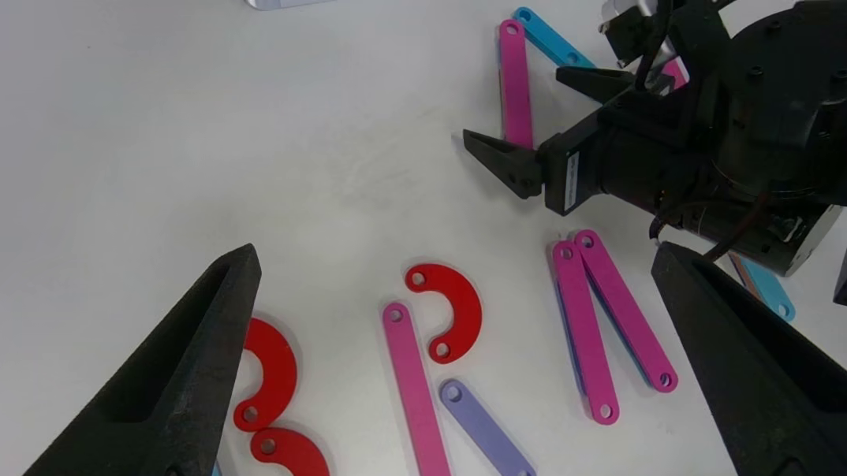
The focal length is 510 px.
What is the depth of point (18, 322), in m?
0.298
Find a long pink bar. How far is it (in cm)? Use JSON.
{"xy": [574, 290], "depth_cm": 35.8}
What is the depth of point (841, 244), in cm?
42.5
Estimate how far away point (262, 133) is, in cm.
35.2
